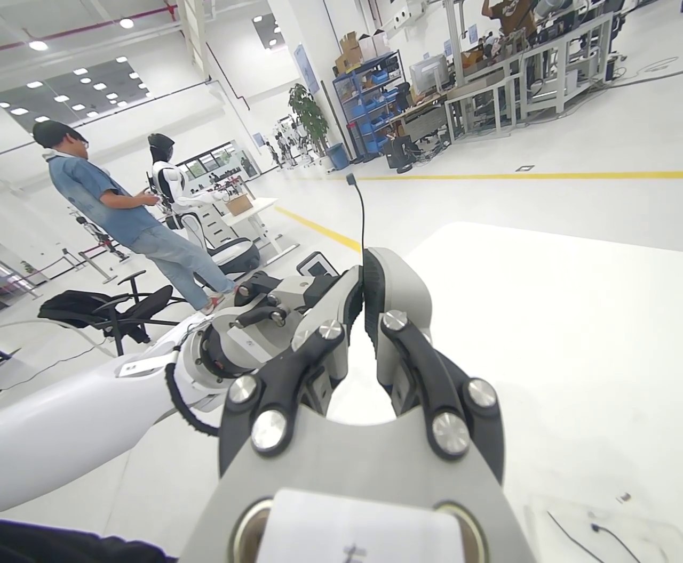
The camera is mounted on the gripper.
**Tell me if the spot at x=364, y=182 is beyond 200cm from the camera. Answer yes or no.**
Yes.

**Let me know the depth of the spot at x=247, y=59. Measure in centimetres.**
551.6cm.

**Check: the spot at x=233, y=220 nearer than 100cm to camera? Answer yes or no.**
No.

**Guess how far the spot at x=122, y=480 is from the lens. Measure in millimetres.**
1212mm.

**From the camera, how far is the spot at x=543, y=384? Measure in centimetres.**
30.4cm.

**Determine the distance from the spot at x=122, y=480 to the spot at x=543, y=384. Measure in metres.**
1.968m.

